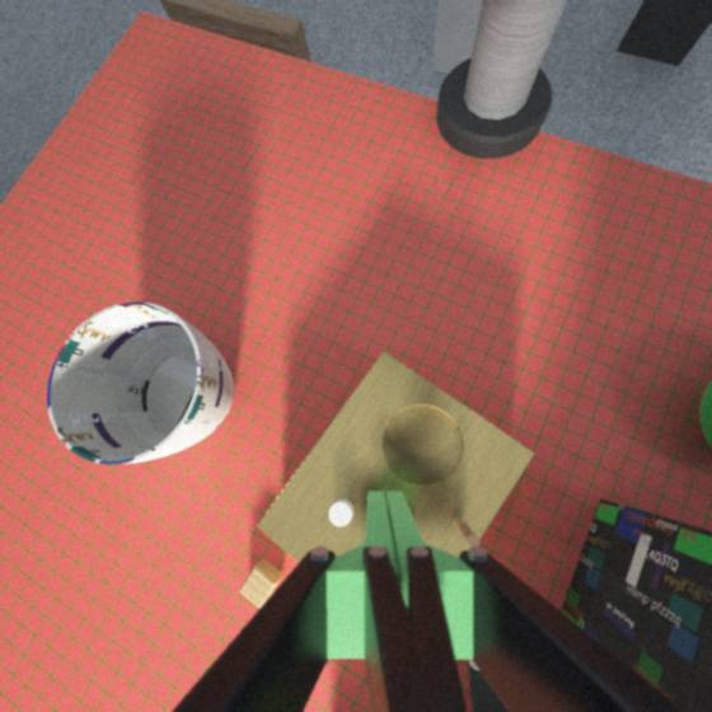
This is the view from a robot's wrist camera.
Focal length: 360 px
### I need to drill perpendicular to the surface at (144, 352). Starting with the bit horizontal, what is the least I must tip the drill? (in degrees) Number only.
14

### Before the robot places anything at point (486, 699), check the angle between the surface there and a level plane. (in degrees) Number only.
0

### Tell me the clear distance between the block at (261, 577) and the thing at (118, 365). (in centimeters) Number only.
9.0

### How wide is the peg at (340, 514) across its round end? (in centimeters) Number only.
1.3

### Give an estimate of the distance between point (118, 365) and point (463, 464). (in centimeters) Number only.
24.8

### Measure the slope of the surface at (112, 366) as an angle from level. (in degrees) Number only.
80

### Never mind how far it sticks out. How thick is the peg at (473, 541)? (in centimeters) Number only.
0.5

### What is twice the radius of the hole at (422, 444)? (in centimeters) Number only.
4.7

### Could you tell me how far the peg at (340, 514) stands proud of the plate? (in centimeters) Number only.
1.0

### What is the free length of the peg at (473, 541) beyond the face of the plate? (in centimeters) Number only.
4.1

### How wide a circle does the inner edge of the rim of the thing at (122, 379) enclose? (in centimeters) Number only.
9.3

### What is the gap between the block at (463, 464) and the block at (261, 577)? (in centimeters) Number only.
3.0

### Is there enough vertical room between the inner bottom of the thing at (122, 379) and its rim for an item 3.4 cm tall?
yes

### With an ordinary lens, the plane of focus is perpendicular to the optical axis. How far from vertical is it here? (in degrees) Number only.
76

